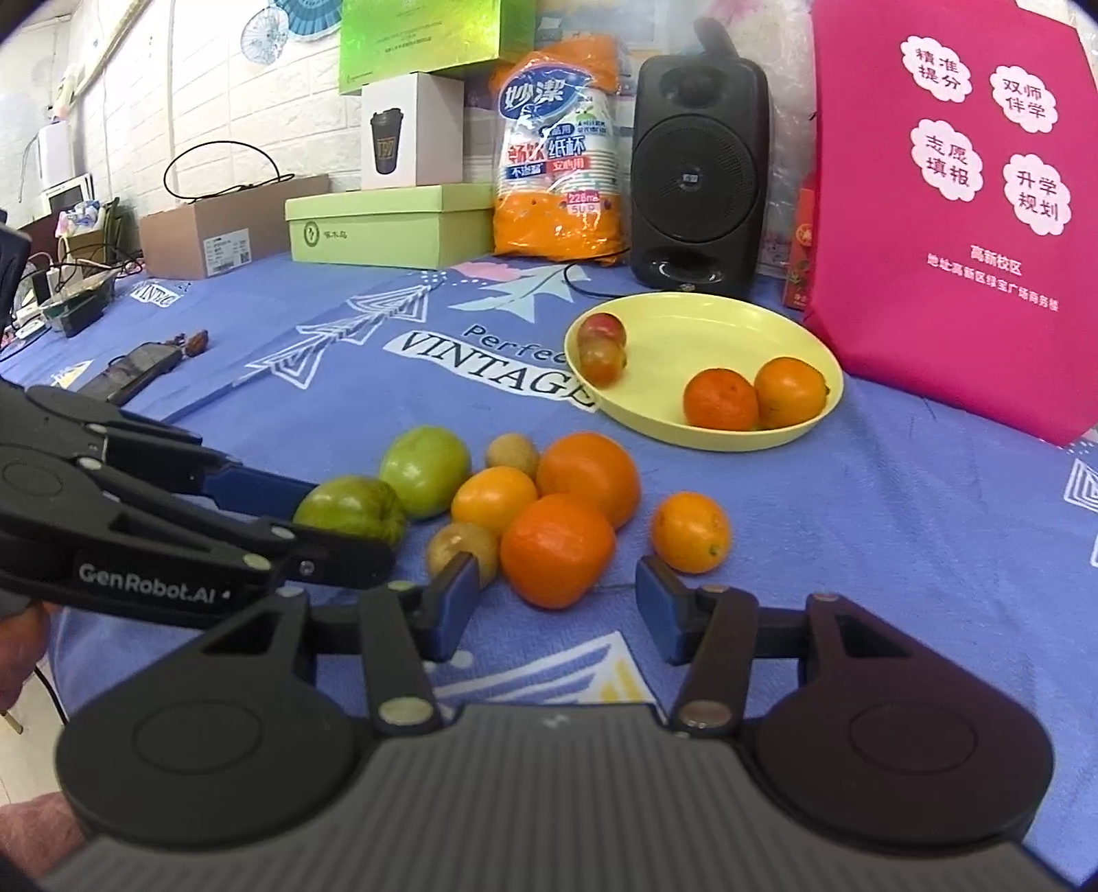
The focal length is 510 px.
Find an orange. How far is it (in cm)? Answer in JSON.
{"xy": [558, 546], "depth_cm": 16.4}
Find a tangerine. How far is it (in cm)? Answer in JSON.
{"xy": [718, 398], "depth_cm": 25.4}
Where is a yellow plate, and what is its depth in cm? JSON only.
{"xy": [676, 333], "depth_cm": 37.7}
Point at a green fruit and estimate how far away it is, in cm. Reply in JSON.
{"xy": [352, 506], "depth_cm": 17.3}
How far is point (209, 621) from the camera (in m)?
0.098
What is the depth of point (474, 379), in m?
0.332
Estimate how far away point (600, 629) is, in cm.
16.7
